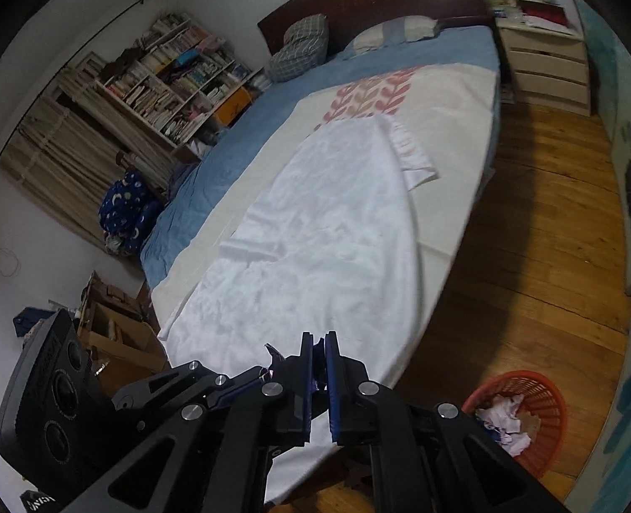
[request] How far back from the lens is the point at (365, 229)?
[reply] ~17.5 inches.
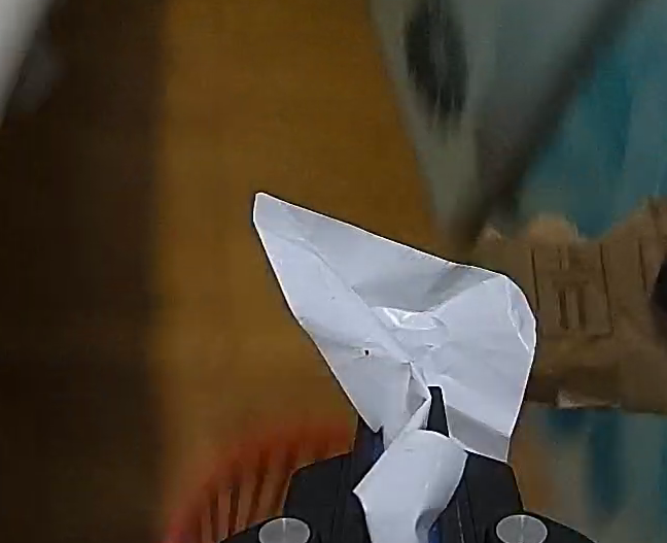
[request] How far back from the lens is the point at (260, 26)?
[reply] ~50.1 inches.
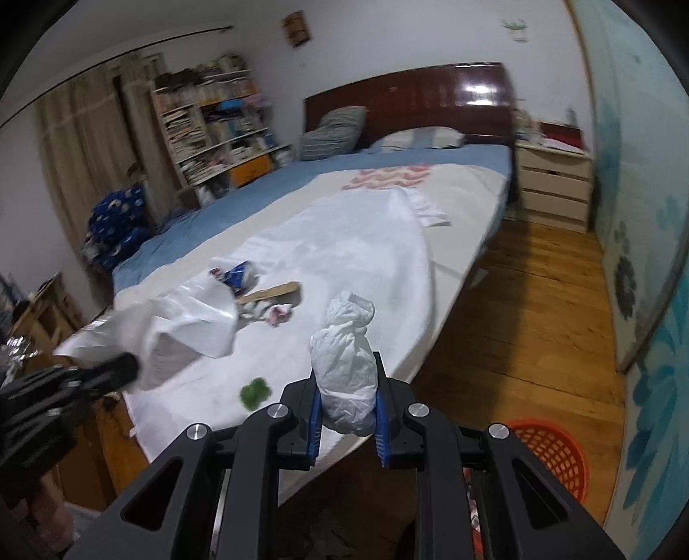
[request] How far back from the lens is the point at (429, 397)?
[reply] ~28.6 inches.
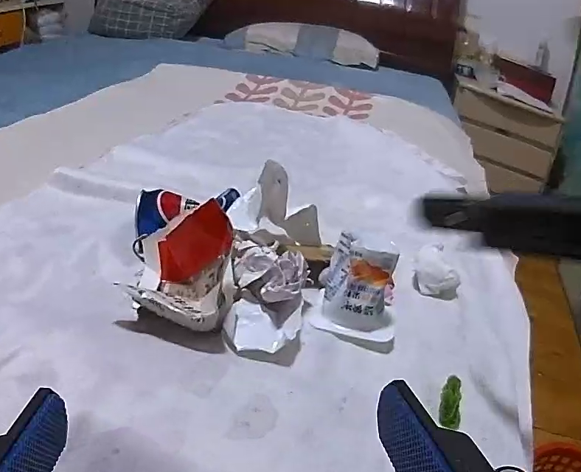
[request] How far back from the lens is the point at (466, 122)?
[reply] ~70.1 inches.
